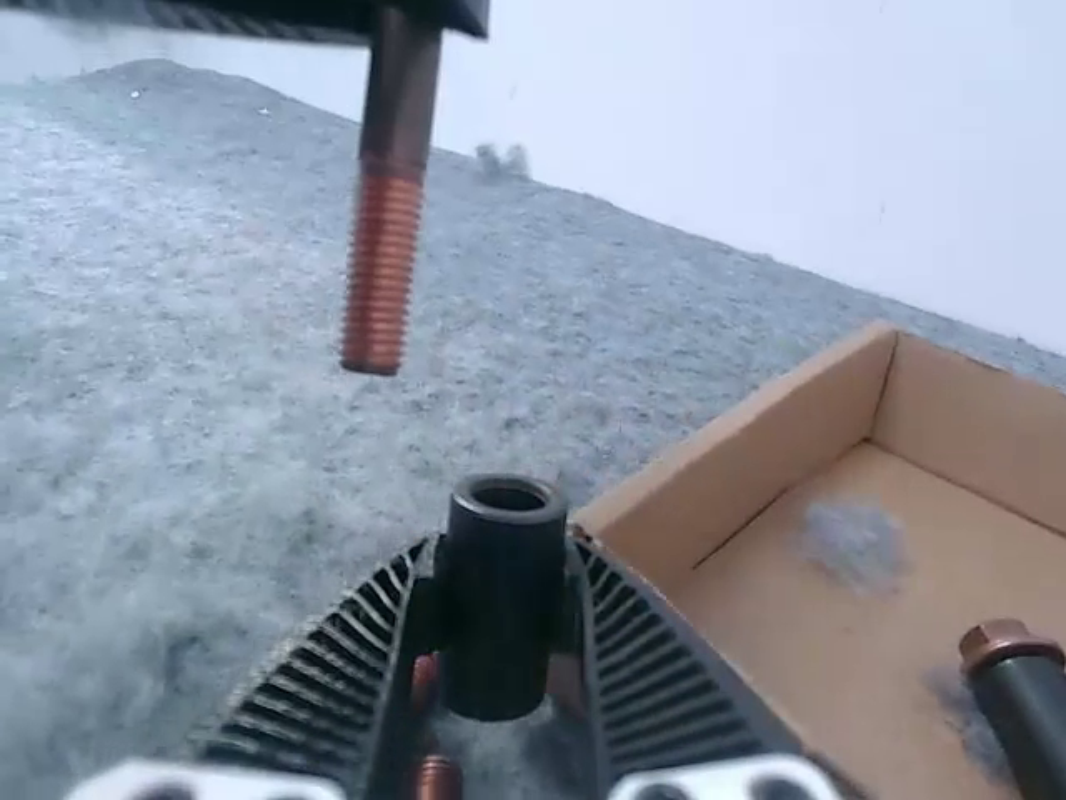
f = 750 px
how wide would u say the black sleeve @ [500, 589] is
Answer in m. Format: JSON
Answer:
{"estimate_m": 0.020}
